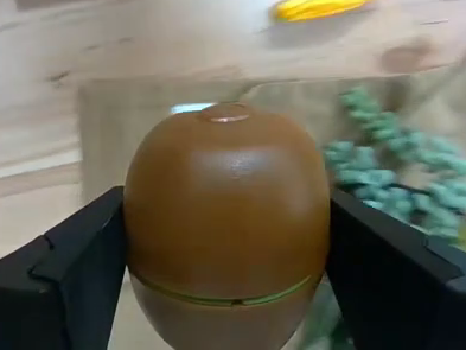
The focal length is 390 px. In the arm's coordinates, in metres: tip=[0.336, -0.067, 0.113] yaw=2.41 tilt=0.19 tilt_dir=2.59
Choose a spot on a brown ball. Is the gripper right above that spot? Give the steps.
Brown ball: pixel (225, 218)
Where the gripper would land: (230, 206)
Gap right in the image: about -0.009 m
Gap up in the image: about 0.012 m, after correcting for the viewing angle (in raw pixels, the point is below the landing spot)
Image right, in the arm's axes = (cos(yaw), sin(yaw)) = (cos(2.41), sin(2.41)) = (-0.744, 0.668)
Image up, in the arm's axes = (-sin(yaw), cos(yaw)) = (-0.668, -0.744)
Move = gap right * image right + gap up * image up = -0.009 * (-0.744, 0.668) + 0.012 * (-0.668, -0.744) = (-0.001, -0.015) m
Goal = tip + move = (0.336, -0.067) + (-0.001, -0.015) = (0.335, -0.082) m
Length of the move = sqrt((-0.001)^2 + (-0.015)^2) = 0.015 m
Lined up (within 0.02 m)? 0.015 < 0.02, so yes
